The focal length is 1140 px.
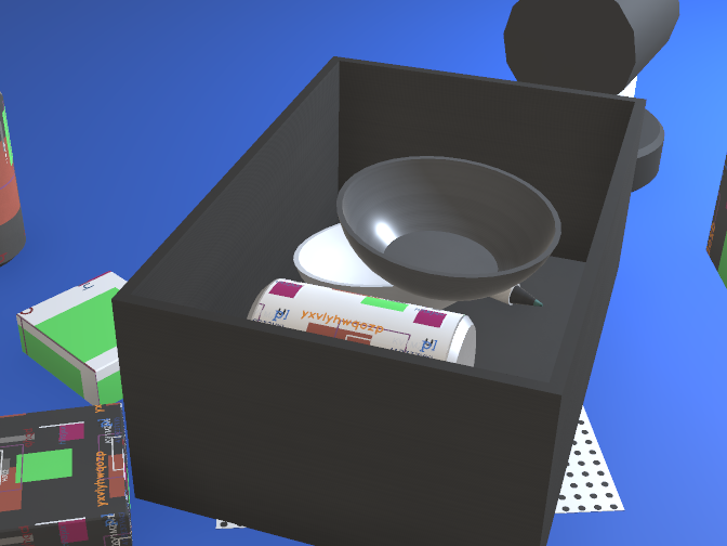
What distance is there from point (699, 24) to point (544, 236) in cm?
63.3

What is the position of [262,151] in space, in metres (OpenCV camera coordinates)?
(-0.056, -0.068, 0.634)

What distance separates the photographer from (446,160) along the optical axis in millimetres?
639

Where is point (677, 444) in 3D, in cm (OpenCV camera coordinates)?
(16.7, 9.1, 61.3)

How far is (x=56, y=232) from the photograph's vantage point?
30.85 inches

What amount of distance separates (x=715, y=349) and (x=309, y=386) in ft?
0.988

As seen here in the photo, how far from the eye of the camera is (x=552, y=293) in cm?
72.8

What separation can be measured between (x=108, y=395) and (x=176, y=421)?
0.107 m

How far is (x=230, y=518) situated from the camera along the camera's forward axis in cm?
55.4

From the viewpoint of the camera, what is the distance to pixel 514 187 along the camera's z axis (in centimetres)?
62.9

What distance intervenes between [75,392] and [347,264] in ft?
0.590

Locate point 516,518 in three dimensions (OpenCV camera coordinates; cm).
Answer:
(6.6, 10.6, 49.6)

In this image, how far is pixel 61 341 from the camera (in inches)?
24.83

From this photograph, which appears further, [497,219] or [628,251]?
[628,251]

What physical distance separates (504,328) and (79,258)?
285mm

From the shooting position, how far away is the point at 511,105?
71.8 centimetres

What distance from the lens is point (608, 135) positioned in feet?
2.324

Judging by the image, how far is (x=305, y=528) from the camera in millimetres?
541

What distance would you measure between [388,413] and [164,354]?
10.5cm
